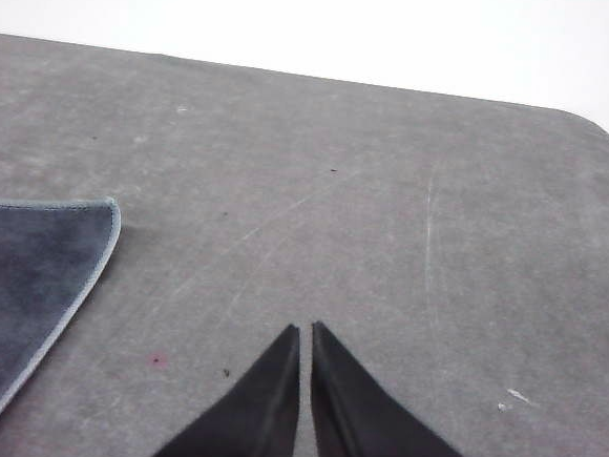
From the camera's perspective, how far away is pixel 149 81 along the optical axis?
0.586m

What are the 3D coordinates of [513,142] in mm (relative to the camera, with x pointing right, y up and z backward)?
(251, 103, -571)

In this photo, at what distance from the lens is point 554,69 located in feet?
2.184

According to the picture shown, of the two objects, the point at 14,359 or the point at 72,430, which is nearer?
the point at 72,430

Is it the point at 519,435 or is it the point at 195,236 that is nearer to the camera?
the point at 519,435

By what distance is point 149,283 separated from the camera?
29.4cm

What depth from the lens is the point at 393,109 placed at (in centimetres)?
61.6

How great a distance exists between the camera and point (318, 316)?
0.287m

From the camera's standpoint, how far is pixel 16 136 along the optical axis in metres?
0.429

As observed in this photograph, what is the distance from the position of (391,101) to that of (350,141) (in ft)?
0.532

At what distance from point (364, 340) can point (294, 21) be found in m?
0.513

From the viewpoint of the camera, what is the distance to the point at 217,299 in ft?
0.948

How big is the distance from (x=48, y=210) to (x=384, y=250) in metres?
0.240

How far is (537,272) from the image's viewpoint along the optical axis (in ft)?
1.158

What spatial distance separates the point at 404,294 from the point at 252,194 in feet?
0.505

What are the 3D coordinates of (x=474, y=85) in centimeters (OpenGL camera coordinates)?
(24.4, 20.5, -68.4)

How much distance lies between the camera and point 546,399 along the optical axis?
256mm

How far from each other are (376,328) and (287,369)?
0.642 feet

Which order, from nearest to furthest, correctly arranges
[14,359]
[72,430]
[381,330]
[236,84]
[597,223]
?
[72,430], [14,359], [381,330], [597,223], [236,84]

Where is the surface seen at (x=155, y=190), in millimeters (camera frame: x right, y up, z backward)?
(-120, 30, -383)

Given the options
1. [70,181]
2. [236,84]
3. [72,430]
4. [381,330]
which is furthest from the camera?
[236,84]

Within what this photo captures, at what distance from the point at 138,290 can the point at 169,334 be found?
4.2 centimetres

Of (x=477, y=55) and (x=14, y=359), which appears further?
(x=477, y=55)
